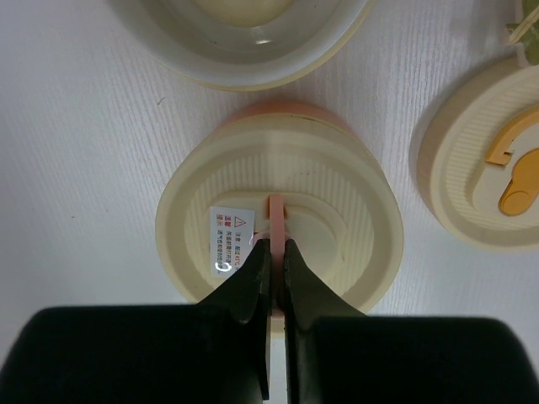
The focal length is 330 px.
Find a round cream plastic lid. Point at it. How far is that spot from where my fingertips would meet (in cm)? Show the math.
Where the fingertips would meet: pixel (275, 244), depth ≈ 14.9 cm
Round cream plastic lid: pixel (337, 243), depth ≈ 15.2 cm
Ahead = object depth - fingertip depth = 15.2 - 14.9 = 0.3 cm
Right of the fingertips ≈ 2.8 cm
Down from the fingertips ≈ 0.0 cm
Total distance = √(ahead² + right² + down²) = √(0.3² + 2.8² + 0.0²) = 2.8 cm
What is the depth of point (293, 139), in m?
0.134
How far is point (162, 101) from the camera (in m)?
0.191
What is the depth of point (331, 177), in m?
0.140
